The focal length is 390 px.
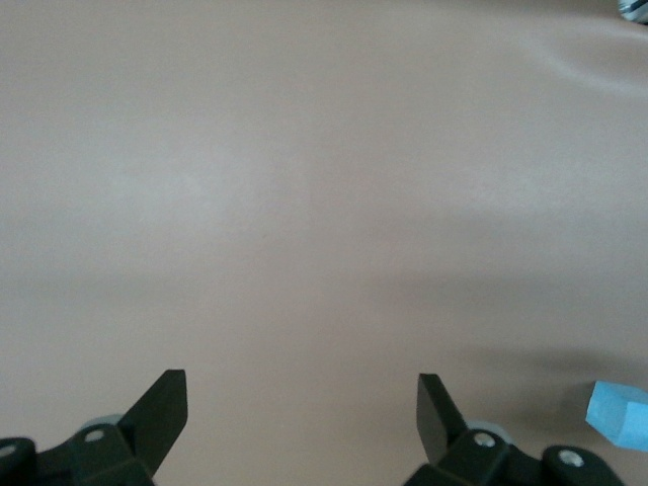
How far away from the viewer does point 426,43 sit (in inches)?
19.50

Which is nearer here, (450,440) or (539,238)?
(450,440)

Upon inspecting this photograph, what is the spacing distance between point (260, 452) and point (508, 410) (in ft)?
1.17

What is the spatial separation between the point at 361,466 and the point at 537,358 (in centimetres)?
28.8

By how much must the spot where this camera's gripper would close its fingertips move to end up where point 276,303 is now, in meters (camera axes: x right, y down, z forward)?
(-0.058, 0.014, 0.369)

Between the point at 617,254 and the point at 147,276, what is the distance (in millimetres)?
633

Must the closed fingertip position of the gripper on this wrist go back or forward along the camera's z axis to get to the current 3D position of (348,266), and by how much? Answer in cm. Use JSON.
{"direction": "forward", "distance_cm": 36.3}

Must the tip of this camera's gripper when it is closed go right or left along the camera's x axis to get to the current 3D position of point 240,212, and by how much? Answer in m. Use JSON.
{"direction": "left", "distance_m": 0.105}

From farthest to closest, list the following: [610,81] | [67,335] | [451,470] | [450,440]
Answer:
[67,335], [610,81], [450,440], [451,470]

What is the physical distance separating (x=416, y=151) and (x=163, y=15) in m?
0.37

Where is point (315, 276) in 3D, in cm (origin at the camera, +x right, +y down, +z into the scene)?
(-1.6, 4.0, 52.9)

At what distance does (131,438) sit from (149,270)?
1.498ft

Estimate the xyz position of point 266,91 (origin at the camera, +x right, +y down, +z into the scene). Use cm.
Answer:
(-7.8, -20.1, 50.5)

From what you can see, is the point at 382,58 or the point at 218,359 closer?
the point at 382,58

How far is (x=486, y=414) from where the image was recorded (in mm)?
547

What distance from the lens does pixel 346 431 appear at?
1.810 feet

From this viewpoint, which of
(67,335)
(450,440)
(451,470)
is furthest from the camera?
(67,335)

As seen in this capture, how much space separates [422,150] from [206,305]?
1.168ft

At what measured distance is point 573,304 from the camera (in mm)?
529

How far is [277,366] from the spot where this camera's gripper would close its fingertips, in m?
0.40

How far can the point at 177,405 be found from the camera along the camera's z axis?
144 mm

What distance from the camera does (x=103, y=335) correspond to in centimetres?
54.1

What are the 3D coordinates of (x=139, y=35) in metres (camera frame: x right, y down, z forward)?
(-0.241, -0.271, 0.499)

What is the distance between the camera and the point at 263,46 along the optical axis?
49.8 cm

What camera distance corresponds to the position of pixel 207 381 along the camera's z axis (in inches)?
21.51

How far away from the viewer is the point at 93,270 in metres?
0.53
